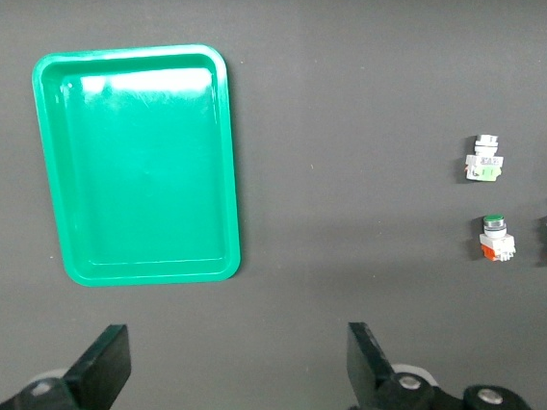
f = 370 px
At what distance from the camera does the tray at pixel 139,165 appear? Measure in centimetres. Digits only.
54.2
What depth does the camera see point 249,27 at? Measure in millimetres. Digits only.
509
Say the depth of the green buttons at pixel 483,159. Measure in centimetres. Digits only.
52.2
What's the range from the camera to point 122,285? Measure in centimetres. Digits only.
58.1
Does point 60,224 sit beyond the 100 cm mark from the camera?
No.
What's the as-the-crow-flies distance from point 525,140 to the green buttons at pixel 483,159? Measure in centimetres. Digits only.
8.1
